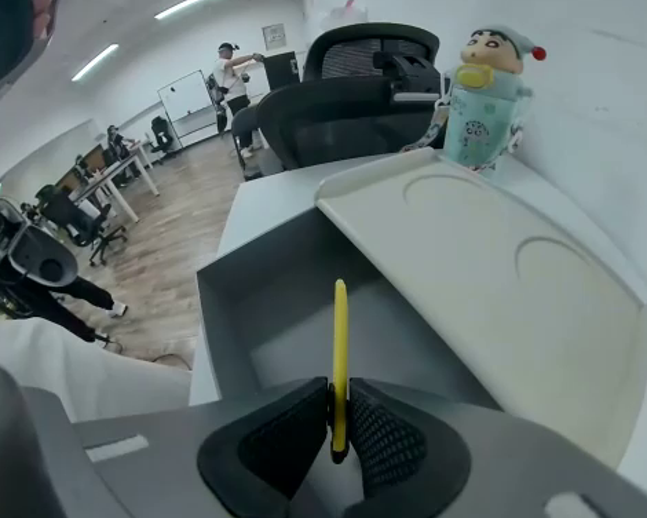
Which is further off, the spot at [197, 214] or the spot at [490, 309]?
the spot at [197, 214]

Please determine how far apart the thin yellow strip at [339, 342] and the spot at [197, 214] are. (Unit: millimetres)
2558 millimeters

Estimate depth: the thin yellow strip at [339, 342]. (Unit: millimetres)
104 millimeters

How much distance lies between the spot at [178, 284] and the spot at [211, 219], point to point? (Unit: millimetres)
811 millimeters

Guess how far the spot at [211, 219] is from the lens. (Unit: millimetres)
2001 millimeters

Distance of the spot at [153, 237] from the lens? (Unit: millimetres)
2063 millimeters

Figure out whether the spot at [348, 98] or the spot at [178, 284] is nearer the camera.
the spot at [348, 98]

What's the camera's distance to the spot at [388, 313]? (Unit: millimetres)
155 millimeters

